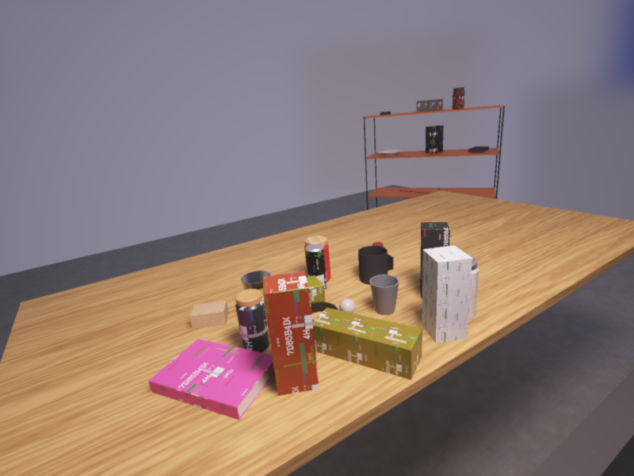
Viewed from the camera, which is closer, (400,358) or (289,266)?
(400,358)

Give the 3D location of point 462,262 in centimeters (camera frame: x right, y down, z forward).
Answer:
(28.7, 4.9, 71.0)

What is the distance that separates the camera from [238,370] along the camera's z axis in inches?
27.24

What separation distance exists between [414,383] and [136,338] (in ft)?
2.151

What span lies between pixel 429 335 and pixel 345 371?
21.7 centimetres

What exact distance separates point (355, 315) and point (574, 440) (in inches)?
22.77

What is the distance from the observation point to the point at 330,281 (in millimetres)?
1087

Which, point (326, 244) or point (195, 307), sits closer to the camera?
point (195, 307)

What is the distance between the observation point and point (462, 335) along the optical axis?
76.7 cm

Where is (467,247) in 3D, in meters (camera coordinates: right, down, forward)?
(0.524, 0.032, 1.250)

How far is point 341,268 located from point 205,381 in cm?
59.9

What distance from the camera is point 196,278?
1186 mm

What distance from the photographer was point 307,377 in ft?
2.146

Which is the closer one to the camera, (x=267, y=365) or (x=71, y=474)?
(x=71, y=474)

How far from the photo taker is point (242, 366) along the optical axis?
70.2cm

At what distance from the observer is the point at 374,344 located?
2.246ft

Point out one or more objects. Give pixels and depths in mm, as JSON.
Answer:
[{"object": "mug", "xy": [372, 262], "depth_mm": 1017}, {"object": "box", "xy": [368, 342], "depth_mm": 689}]

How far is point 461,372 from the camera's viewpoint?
6.579 feet
